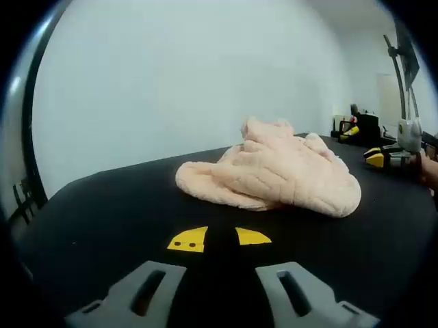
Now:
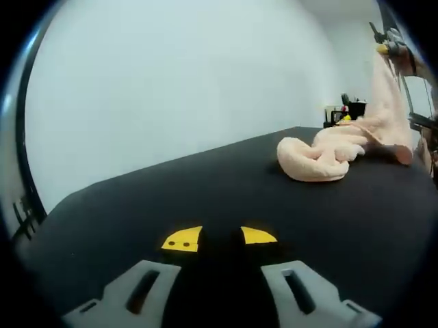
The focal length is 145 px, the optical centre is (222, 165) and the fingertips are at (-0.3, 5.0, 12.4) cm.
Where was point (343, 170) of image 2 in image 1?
[346, 182]
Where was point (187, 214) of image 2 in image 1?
[194, 214]
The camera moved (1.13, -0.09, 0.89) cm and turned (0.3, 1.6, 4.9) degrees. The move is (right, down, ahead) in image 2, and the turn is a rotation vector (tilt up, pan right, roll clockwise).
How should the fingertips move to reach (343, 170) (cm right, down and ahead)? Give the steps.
Match in image 1: (346, 182)
Lens distortion: too large to triangulate
Depth by eye ≈ 16.1 cm
Right of the camera ≈ 18.3 cm
Down from the camera ≈ 0.8 cm
From the fingertips = (right, down, depth) - fingertips = (18.3, 0.8, 16.1) - (-0.3, 5.0, 12.4) = (18.6, -4.2, 3.7) cm
Between the fingers? no
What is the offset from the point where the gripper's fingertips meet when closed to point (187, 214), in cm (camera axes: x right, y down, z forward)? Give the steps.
Match in image 1: (194, 214)
Lens distortion: small
Corrected for the turn = (194, 214) rotated by (-0.3, -1.6, -4.9) degrees = (194, 218)
Shift in x = 194 - 187 = 7 px, too small to triangulate
Depth by eye ≈ 16.4 cm
Right of the camera ≈ -4.2 cm
Down from the camera ≈ 5.9 cm
From the fingertips = (right, down, depth) - fingertips = (-4.2, 5.9, 16.4) - (-0.3, 5.0, 12.4) = (-3.9, 0.9, 4.0) cm
Between the fingers? no
